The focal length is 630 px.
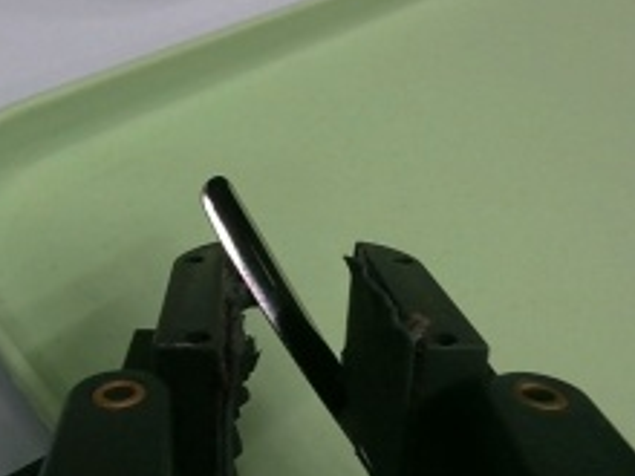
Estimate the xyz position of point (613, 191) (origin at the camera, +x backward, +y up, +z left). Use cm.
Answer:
(-21.3, 1.4, -9.2)

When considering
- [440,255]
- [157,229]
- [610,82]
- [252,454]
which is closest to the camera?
[252,454]

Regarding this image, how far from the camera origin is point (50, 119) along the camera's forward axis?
0.134 metres

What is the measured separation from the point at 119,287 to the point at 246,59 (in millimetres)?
82

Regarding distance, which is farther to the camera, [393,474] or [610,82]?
[610,82]

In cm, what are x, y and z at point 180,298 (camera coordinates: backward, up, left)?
(-8.3, -0.8, 1.9)

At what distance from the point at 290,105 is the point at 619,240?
0.106 meters

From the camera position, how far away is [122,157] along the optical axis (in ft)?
0.473

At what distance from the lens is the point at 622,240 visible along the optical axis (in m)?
0.200

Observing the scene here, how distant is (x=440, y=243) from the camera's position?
168 mm

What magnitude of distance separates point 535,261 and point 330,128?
6.7 cm

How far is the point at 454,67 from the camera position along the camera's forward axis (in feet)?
0.719

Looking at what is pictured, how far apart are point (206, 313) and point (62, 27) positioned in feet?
0.410

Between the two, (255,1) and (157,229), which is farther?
(255,1)

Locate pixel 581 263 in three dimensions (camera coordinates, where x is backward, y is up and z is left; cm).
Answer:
(-18.6, -0.8, -7.3)

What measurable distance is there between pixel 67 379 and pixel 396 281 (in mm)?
64

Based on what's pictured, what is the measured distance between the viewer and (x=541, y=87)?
0.233 m

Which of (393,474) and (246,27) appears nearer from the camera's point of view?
(393,474)

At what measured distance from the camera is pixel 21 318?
0.372ft

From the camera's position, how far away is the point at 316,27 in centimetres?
19.4

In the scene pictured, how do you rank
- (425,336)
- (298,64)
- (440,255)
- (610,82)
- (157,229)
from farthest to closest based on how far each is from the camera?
(610,82) > (298,64) > (440,255) > (157,229) > (425,336)

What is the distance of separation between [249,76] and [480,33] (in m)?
0.102

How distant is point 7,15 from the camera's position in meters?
0.163
